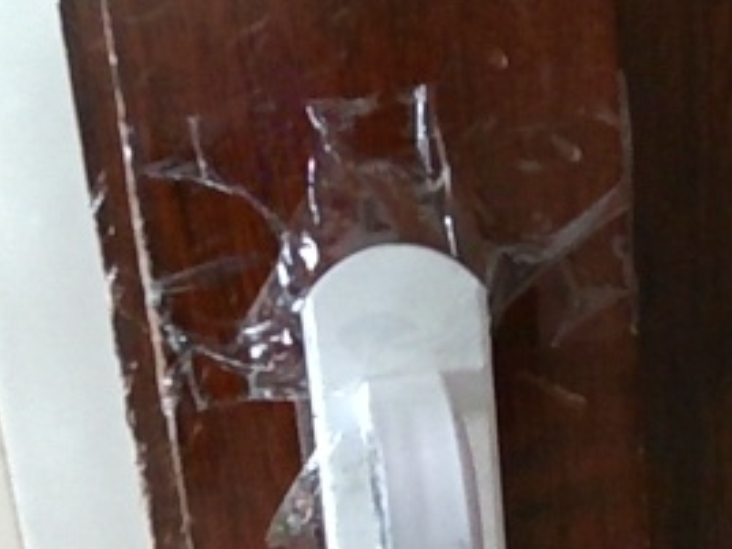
Where along the depth axis is the long white bar handle at [402, 381], counting from the camera? Use millimeters.
Answer: about 168 millimeters
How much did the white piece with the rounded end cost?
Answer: I can't tell its price from the photo.
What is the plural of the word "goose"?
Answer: Geese
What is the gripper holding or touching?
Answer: No gripper fingers can be seen in the photo, so it isn't seen holding or touching anything.
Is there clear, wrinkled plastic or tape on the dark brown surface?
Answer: Yes, there is clear, wrinkled plastic or tape on it.
